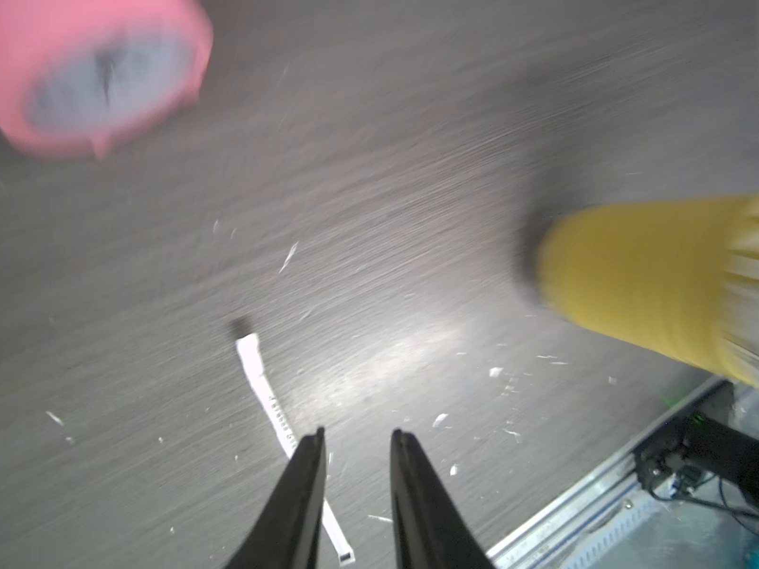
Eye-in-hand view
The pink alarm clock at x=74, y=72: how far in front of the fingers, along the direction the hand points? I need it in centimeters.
9.7 centimeters
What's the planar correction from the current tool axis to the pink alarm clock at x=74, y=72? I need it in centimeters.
12.1 centimeters left, 9.9 centimeters up
